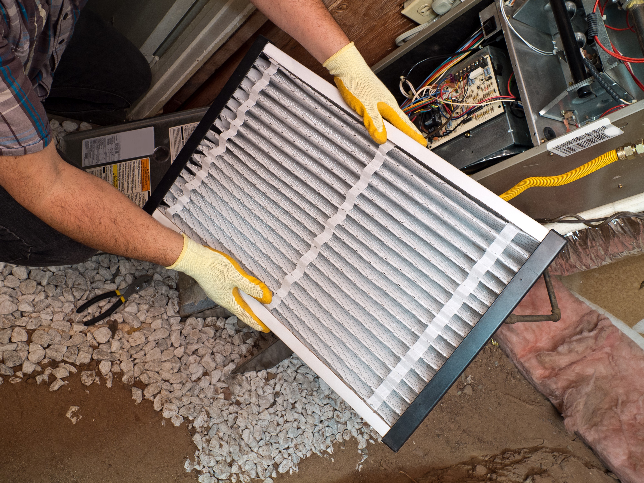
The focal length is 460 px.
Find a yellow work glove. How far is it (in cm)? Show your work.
Pixel: (222, 280)
Edge pixels: (183, 248), (268, 329)
Apparent span = √((268 - 183)² + (329 - 248)²) = 117 px
Actual span ≈ 20.9 cm
Distance = focal length · actual span / apparent span = 460 · 20.9 / 117 = 82.2 cm
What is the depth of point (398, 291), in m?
0.68
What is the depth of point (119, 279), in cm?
120.9
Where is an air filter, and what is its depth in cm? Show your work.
Pixel: (352, 238)
Edge pixels: (210, 109), (477, 351)
Apparent span = √((477 - 210)² + (351 - 109)²) = 360 px
Actual span ≈ 54.5 cm
Distance = focal length · actual span / apparent span = 460 · 54.5 / 360 = 69.6 cm
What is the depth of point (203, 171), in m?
0.81
